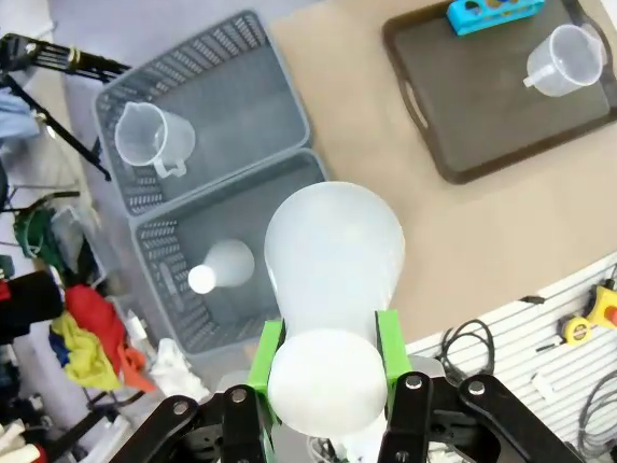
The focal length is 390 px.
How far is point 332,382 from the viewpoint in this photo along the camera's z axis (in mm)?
112

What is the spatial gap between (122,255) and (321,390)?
1.763 meters

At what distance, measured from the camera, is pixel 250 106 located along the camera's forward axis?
62.4 centimetres

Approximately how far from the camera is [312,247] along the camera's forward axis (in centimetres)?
17.9

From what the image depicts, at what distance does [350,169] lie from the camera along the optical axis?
62.1cm

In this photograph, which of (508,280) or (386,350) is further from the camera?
(508,280)

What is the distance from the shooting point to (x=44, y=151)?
1.665 m

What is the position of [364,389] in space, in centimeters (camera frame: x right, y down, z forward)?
(1.7, 4.8, 11.2)

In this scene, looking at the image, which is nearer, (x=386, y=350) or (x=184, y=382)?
(x=386, y=350)

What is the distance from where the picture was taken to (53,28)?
1657mm

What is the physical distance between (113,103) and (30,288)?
110.8 centimetres

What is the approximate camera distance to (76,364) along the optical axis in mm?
1452

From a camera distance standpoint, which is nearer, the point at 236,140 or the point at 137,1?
the point at 236,140

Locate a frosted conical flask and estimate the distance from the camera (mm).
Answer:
(332, 252), 174 mm

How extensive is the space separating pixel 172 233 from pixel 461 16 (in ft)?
1.961

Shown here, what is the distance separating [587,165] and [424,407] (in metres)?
0.670

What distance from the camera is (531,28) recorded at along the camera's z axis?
0.538 metres

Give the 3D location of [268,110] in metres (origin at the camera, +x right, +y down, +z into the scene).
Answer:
(-0.065, -0.199, 0.621)
